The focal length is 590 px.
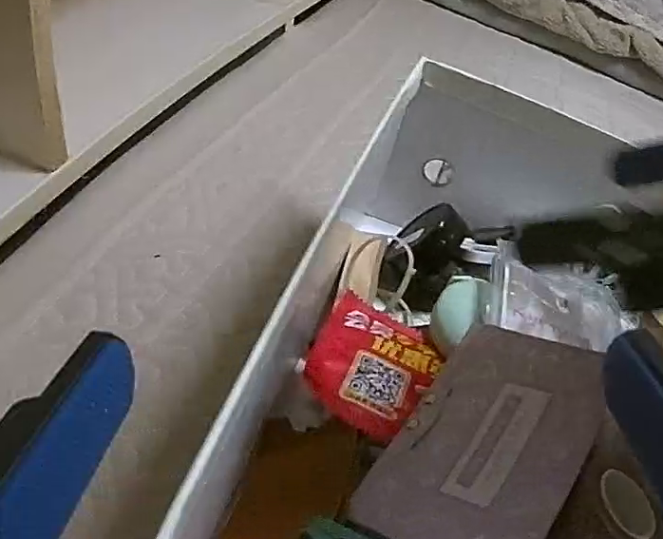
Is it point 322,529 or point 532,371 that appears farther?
point 532,371

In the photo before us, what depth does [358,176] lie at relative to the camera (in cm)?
22.1

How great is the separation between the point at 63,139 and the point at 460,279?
0.822 feet

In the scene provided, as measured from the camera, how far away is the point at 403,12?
712mm

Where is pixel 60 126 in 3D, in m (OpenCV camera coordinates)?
(-0.169, -0.082, 0.324)

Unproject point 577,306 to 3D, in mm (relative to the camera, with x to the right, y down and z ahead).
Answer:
(119, 21, 268)

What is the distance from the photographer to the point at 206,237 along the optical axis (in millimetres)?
361

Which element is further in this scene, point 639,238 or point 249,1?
point 249,1

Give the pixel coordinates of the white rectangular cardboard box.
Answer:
[276,378]

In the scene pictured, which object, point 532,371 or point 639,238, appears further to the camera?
point 532,371

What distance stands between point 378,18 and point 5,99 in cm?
50.1

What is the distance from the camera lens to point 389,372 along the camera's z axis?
23.1 cm

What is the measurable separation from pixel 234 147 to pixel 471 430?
308 mm

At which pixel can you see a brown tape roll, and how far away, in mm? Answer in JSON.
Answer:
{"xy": [623, 507], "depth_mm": 163}

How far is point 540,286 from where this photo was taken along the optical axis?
0.886 feet

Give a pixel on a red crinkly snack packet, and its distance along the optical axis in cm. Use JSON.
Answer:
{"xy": [376, 364], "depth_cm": 23.1}

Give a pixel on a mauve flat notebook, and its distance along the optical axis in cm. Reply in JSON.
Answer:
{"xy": [490, 459], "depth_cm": 18.4}

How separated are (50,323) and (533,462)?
250 millimetres

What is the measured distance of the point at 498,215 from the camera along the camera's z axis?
0.357m

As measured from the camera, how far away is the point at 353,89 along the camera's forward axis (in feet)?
1.737

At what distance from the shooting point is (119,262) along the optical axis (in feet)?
1.099
